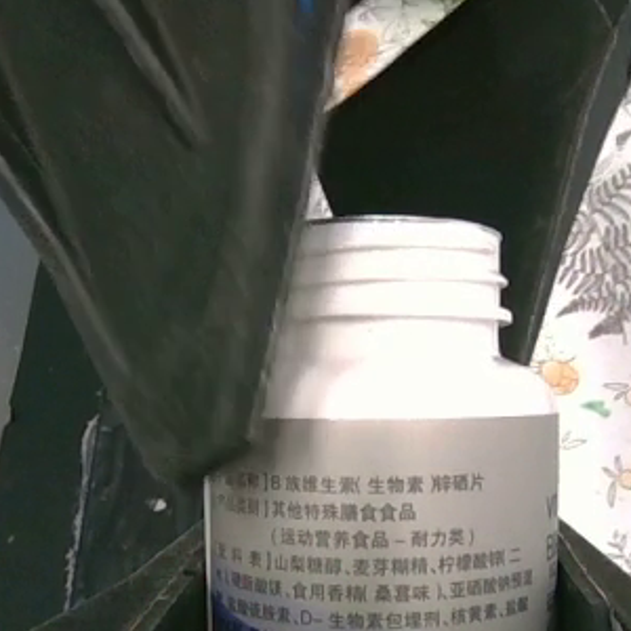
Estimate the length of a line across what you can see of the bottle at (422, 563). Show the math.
Physical size: about 4.5 cm
Edges: (209, 563), (554, 563)
Size in the image = 554 - 209 = 345 px
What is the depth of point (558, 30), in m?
0.137
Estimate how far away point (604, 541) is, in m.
0.333
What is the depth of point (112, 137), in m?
0.086
